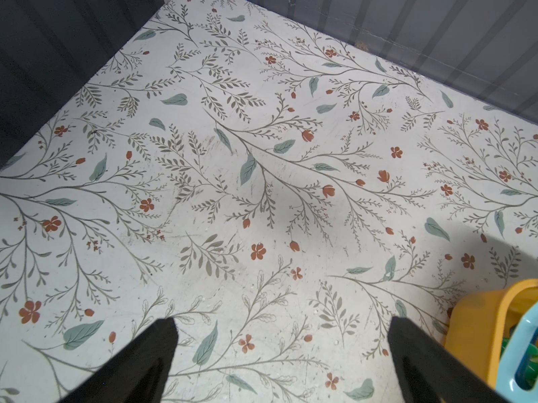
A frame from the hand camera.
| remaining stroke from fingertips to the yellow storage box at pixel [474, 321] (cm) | 6 |
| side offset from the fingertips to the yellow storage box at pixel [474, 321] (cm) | right by 17 |
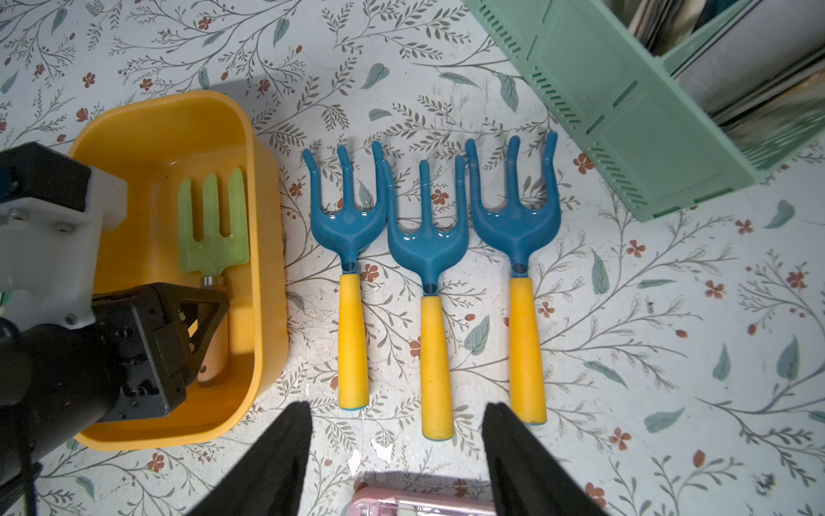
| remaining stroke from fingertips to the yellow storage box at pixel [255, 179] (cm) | 16 |
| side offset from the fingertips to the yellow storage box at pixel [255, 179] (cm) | left by 11 |
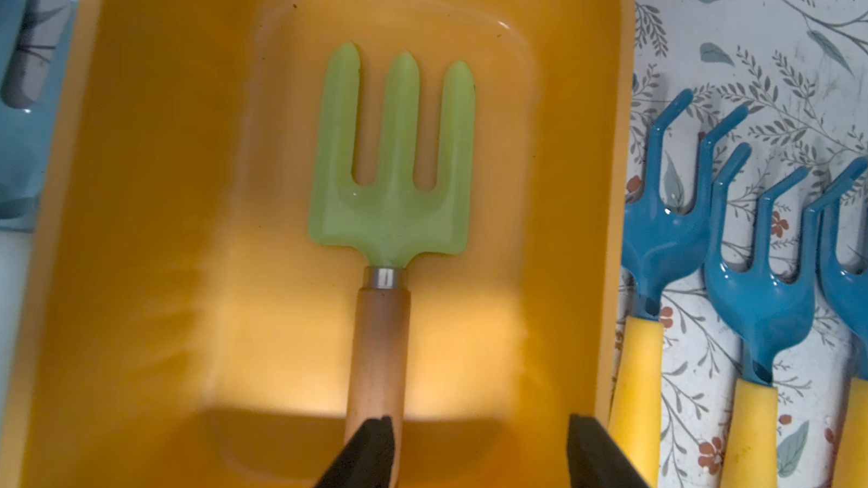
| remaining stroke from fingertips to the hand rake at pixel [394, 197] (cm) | 9 |
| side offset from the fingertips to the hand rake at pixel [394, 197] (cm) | left by 4 |
